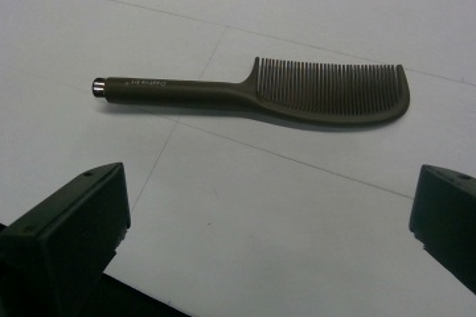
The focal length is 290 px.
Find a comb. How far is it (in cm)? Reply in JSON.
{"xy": [329, 94], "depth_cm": 19.6}
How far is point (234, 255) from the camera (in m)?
0.170
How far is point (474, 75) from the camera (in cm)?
19.6
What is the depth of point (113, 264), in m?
0.175
